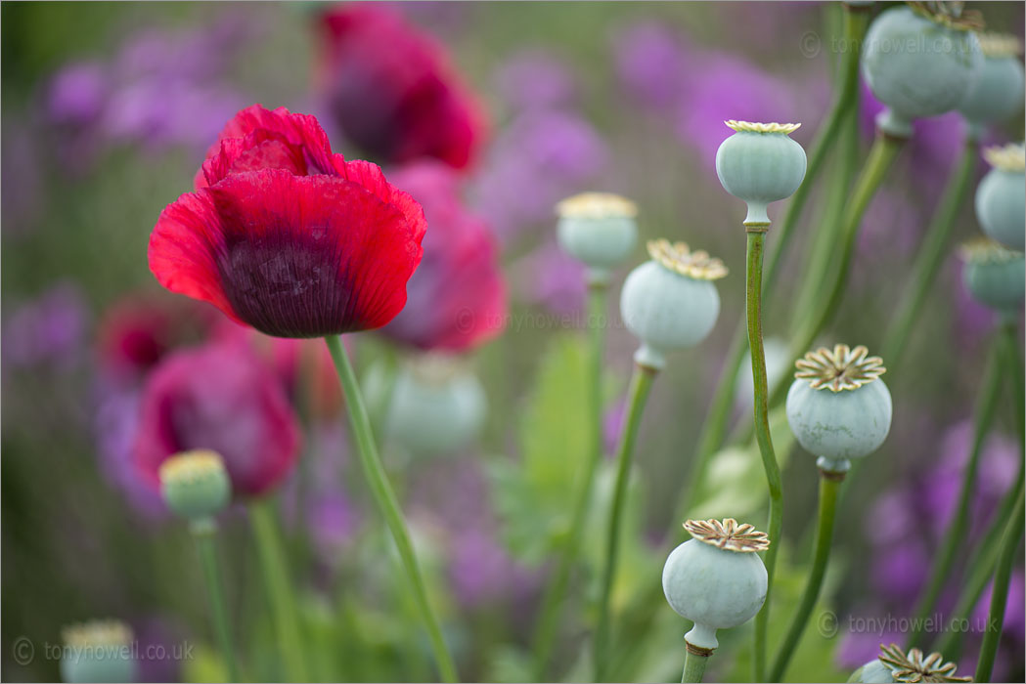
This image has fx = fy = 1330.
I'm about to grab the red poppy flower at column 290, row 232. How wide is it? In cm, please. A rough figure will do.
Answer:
10
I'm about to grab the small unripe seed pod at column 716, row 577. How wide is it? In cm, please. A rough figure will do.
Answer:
4
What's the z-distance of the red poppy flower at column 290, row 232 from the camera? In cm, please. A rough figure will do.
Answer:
52
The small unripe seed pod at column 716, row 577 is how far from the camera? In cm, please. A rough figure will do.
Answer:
47
